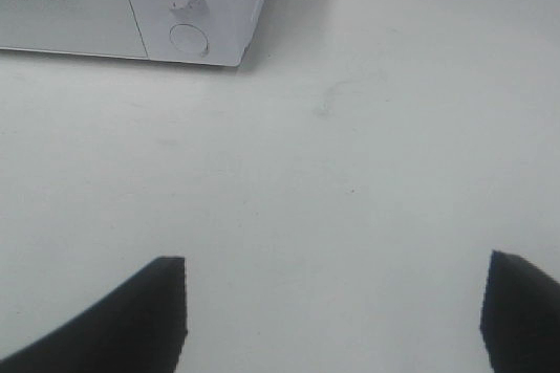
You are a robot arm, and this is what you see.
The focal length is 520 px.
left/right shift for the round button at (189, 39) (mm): left by 131
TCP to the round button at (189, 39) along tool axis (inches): 16.1
